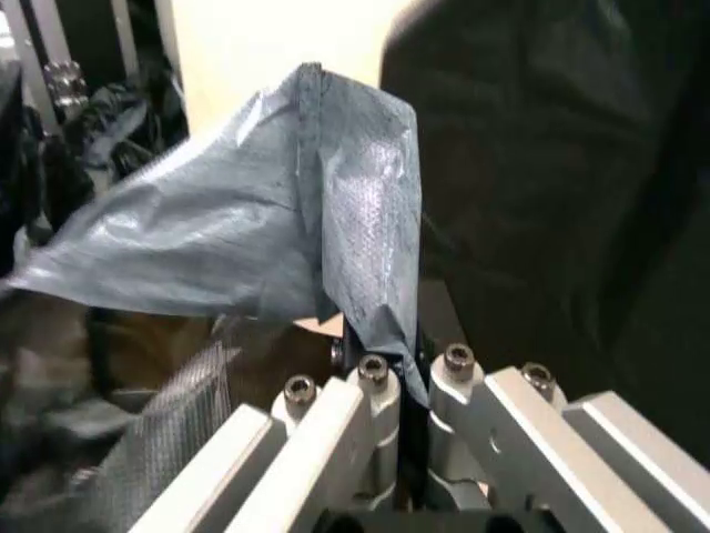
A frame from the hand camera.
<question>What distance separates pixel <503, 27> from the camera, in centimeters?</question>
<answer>approx. 22.7 cm</answer>
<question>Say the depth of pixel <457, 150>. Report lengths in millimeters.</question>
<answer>approx. 279 mm</answer>
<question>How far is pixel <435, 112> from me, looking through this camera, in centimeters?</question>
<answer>approx. 27.0 cm</answer>
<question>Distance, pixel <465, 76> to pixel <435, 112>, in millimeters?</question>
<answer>approx. 29 mm</answer>
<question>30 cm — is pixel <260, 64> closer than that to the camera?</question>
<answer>nope</answer>
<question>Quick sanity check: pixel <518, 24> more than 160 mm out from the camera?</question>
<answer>yep</answer>
